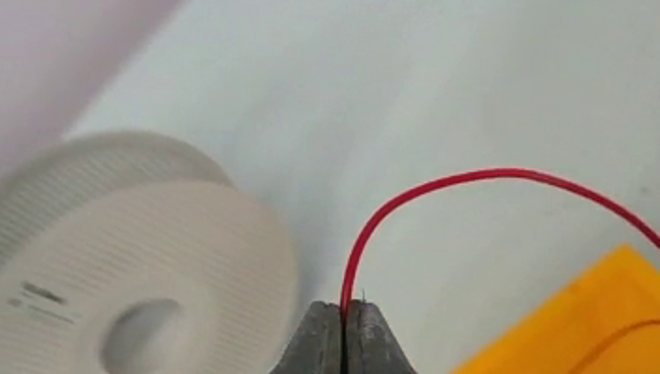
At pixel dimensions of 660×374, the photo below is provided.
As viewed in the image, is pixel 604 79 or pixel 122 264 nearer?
pixel 122 264

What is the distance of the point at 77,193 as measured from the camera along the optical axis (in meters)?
0.416

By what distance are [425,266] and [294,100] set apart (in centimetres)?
21.8

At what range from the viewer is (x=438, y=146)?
58.7cm

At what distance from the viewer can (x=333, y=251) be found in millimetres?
564

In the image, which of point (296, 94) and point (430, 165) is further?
point (296, 94)

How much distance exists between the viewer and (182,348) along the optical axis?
481 millimetres

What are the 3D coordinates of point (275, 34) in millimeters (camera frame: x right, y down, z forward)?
(-49, -139, 747)

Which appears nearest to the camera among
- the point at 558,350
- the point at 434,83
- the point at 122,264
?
the point at 558,350

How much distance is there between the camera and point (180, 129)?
28.13 inches

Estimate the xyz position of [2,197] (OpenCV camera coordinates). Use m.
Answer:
(-0.167, 0.006, 0.414)

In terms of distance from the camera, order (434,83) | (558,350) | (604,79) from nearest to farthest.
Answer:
(558,350) → (604,79) → (434,83)

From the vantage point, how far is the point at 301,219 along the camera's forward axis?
0.594 meters

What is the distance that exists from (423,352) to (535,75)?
230 millimetres

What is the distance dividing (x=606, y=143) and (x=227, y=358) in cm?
28.4

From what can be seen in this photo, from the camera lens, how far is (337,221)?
580 millimetres

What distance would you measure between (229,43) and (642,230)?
43.3cm

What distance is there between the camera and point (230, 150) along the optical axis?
671mm

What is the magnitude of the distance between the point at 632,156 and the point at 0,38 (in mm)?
579

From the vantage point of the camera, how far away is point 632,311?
40.7cm

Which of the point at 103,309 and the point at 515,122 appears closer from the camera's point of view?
the point at 103,309

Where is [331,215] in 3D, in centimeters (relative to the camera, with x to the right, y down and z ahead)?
(0.2, 2.1, 58.5)
